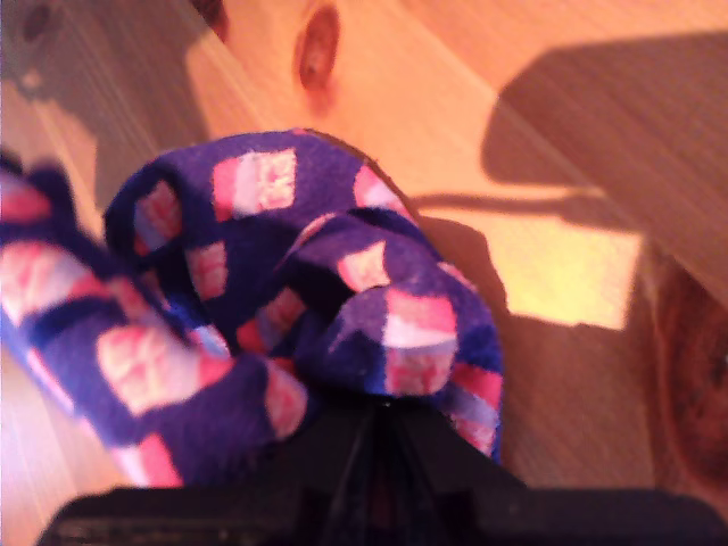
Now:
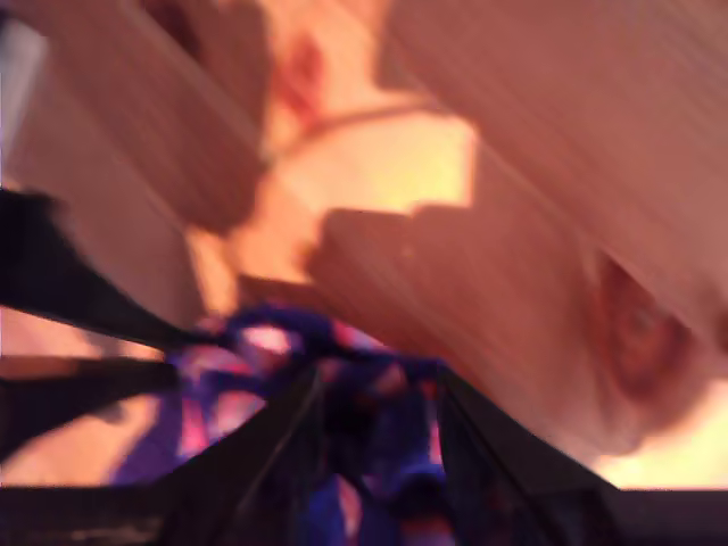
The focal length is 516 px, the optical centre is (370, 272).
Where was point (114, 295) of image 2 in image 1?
moved
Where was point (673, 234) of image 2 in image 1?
out of view
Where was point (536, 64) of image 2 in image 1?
out of view
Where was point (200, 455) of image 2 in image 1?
on the gripper
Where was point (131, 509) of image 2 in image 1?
on the gripper
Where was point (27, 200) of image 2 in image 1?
moved
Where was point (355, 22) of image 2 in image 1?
out of view
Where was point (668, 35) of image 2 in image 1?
out of view
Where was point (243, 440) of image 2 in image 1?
on the gripper
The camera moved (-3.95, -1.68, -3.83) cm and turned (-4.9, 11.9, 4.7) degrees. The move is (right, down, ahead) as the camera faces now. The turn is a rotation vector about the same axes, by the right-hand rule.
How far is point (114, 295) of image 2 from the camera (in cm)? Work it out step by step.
Same point in image 1: it moved, so can't triangulate
Depth by eye ≈ 16.0 cm
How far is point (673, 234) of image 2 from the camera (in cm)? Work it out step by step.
Same point in image 1: out of view, so can't triangulate
Depth by eye ≈ 13.8 cm
